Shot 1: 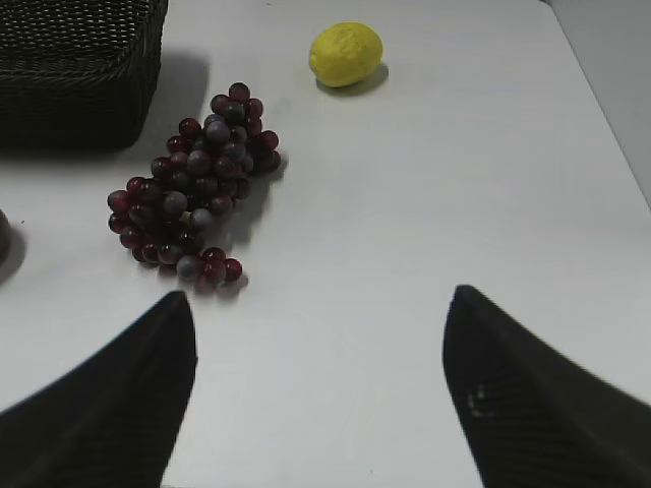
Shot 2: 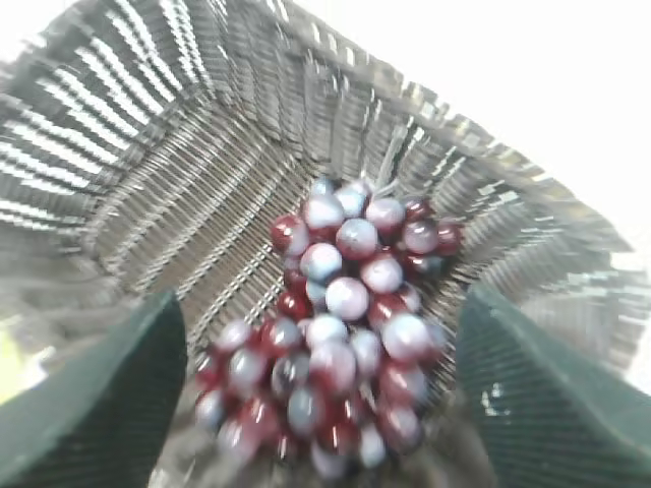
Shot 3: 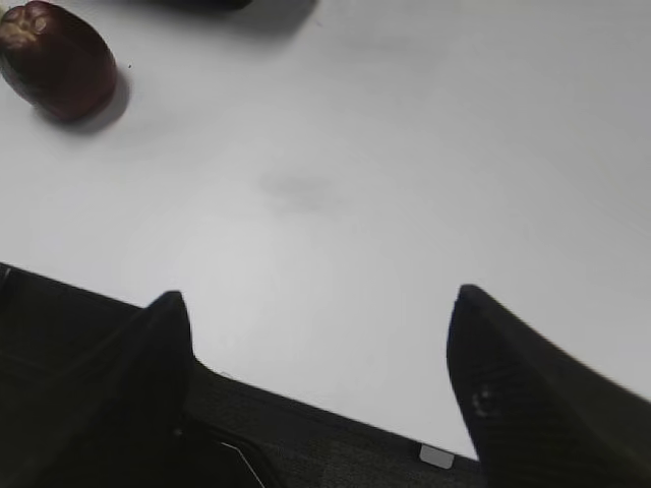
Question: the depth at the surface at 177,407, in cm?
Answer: About 11.0 cm.

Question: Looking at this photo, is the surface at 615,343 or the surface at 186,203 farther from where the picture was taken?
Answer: The surface at 186,203.

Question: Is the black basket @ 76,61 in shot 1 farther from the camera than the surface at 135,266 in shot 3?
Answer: Yes.

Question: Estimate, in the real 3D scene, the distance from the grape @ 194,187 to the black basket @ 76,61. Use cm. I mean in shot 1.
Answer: About 31.3 cm.

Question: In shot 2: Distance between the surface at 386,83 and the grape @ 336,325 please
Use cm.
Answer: About 11.4 cm.

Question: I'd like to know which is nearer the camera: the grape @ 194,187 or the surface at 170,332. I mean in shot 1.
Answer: The surface at 170,332.

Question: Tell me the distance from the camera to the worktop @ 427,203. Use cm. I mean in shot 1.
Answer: About 44.2 cm.

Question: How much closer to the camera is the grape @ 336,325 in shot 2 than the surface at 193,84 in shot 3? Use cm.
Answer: 18.4 cm.

